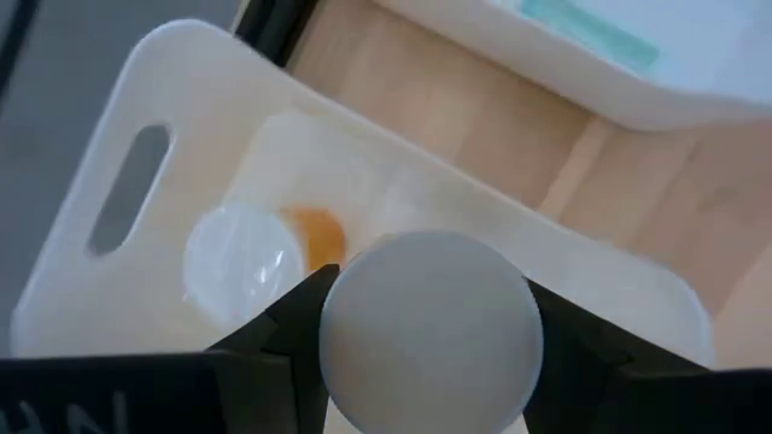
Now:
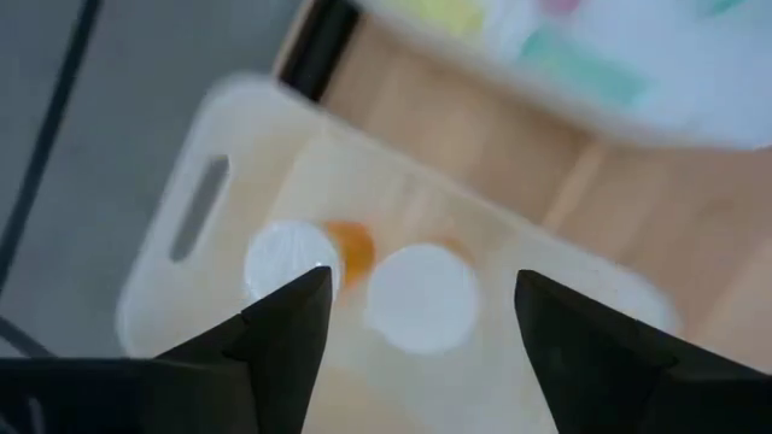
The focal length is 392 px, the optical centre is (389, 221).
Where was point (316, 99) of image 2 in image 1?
[279, 66]
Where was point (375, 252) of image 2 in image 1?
[345, 243]
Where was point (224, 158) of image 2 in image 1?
[163, 130]
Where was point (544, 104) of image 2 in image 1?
[543, 76]
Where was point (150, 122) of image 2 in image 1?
[79, 90]
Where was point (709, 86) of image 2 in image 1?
[724, 60]
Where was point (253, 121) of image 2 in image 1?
[198, 82]
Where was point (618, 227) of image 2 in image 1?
[620, 217]
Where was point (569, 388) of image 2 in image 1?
on the gripper
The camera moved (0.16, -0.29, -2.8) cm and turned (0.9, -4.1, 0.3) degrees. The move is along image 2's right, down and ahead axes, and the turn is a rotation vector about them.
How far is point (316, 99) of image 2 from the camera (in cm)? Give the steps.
Same point in image 1: (279, 66)
Lens distortion: small
Without the rotation = (279, 66) rotated by (-0.9, 4.1, -0.3) degrees = (309, 76)
Parallax in y = 76 - 99 = -23 px
Pixels from centre = 76 - 221 = -145 px
Depth = (focal length * move down - pixels from centre * move ahead) / parallax = (392 * (-0.29) - (-145) * (-2.8)) / (-23) = (-113.68 - 406) / (-23) = -519.68 / (-23) = 22.6 cm
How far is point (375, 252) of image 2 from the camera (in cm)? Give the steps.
Same point in image 1: (345, 243)
Lens distortion: small
Without the rotation = (345, 243) rotated by (-0.9, 4.1, -0.3) degrees = (373, 249)
Parallax in y = 249 - 252 = -3 px, too small to triangulate
Estimated depth: about 22.0 cm
